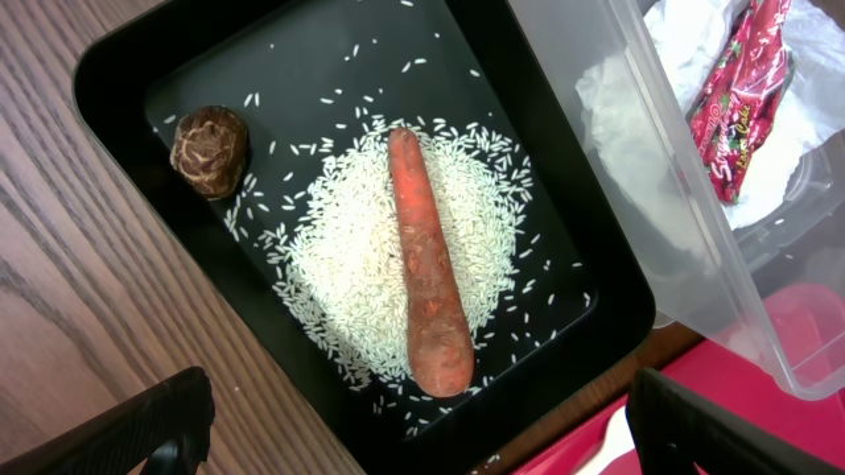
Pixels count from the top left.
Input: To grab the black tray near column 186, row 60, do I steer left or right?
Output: Left
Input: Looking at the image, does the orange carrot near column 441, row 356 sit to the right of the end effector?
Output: Yep
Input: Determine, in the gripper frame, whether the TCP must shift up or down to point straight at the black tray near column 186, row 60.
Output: Up
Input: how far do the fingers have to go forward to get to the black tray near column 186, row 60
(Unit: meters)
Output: ~0.156 m
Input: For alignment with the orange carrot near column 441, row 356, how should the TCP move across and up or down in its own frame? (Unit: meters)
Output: Right 0.010 m / down 0.082 m
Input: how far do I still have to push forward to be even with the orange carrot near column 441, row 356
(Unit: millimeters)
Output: ~103 mm
